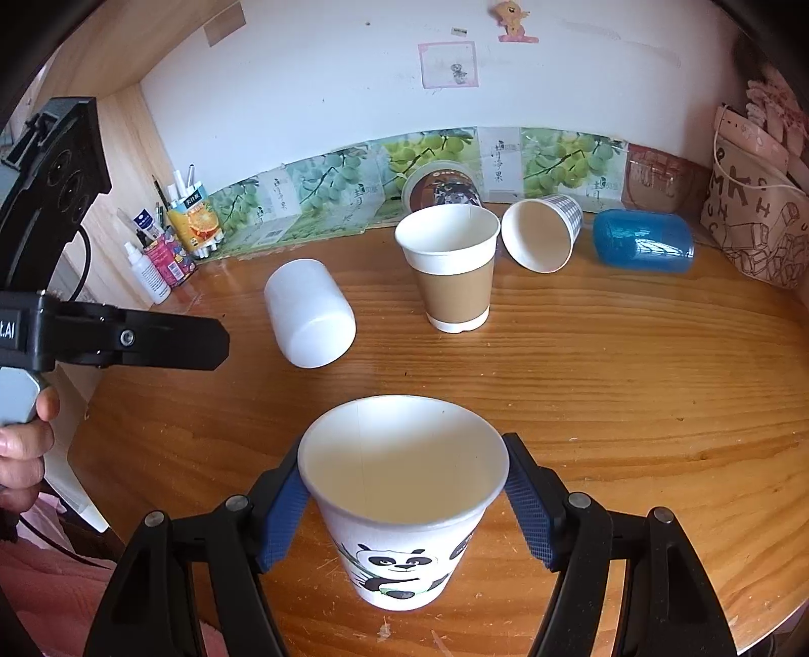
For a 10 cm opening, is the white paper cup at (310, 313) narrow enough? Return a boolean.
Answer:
True
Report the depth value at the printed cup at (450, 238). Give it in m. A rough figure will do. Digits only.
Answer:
0.22
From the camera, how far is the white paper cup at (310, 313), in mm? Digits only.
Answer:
213
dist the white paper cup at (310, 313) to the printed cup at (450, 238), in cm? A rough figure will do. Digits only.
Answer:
12
